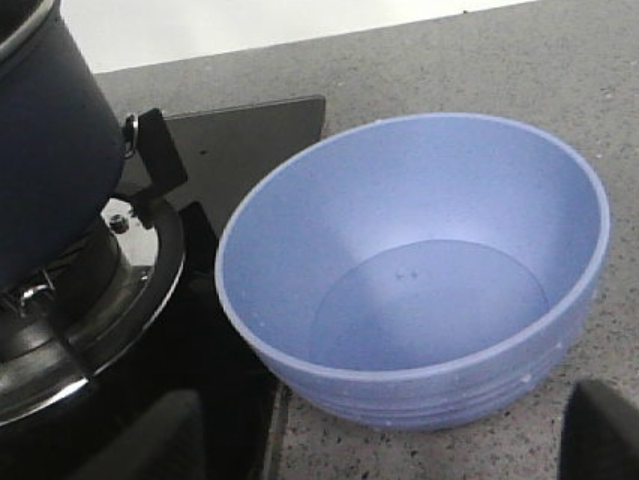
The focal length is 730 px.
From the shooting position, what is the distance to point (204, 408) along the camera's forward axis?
32.4 cm

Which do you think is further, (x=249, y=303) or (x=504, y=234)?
(x=504, y=234)

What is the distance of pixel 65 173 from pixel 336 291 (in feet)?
0.415

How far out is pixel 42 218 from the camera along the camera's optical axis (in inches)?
12.20

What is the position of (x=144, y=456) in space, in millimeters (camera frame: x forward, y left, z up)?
(92, 21, -26)

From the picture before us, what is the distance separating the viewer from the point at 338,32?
59.0cm

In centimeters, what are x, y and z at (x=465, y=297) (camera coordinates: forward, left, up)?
(32.0, -6.5, -2.6)

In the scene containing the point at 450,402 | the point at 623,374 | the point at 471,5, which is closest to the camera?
the point at 450,402

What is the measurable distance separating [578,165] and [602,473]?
20.4 cm

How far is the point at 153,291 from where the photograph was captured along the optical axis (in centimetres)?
38.0

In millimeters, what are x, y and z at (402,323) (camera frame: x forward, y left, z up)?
(322, -37, -37)

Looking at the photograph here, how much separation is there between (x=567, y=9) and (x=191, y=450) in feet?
1.653

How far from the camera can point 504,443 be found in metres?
0.277

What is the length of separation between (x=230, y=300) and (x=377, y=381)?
70 mm

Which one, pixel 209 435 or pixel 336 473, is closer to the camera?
pixel 336 473

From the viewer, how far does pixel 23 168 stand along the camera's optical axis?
29.7cm

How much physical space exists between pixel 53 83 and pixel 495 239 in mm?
197

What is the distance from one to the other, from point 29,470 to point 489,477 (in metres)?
0.191

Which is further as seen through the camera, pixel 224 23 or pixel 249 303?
pixel 224 23

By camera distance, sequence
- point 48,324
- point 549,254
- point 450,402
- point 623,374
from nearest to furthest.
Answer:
point 450,402 → point 623,374 → point 549,254 → point 48,324

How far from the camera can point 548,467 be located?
0.871 feet

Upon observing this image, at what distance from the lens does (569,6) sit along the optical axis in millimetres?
526

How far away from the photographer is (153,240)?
1.357ft
